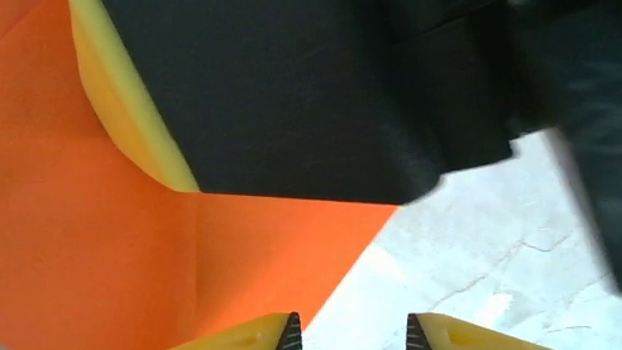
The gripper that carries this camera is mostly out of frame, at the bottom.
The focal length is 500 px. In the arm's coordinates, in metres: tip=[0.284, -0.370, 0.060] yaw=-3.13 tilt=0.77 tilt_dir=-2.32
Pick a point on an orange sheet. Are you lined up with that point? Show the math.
Orange sheet: pixel (87, 268)
Spot straight below the gripper: (269, 302)
Error right in the image ~ -0.041 m
Error up in the image ~ 0.011 m
Image right, in the arm's axes = (cos(yaw), sin(yaw)) = (cos(-3.13), sin(-3.13)) = (-1.000, -0.012)
Image up, in the arm's axes = (-sin(yaw), cos(yaw)) = (0.012, -1.000)
Move = error right * image right + error up * image up = -0.041 * (-1.000, -0.012) + 0.011 * (0.012, -1.000) = (0.041, -0.011) m
New position = tip + move = (0.284, -0.370) + (0.041, -0.011) = (0.325, -0.381) m
Length of the move = sqrt(0.041**2 + (-0.011)**2) = 0.042 m
Lined up (within 0.02 m)? 0.042 >= 0.02, so no
